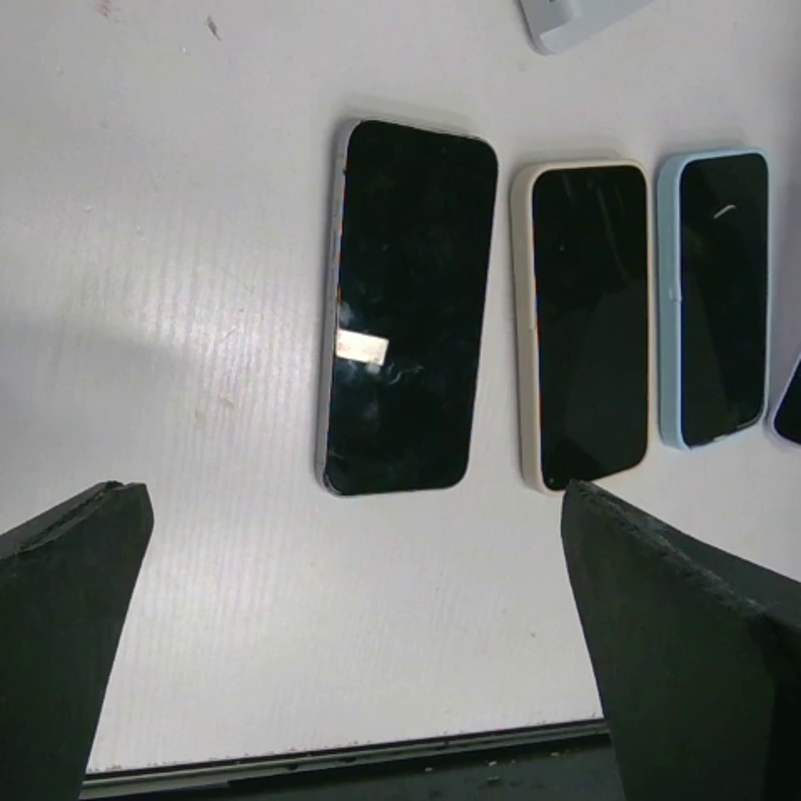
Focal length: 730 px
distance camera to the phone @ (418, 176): 28 cm
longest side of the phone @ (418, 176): 14 cm
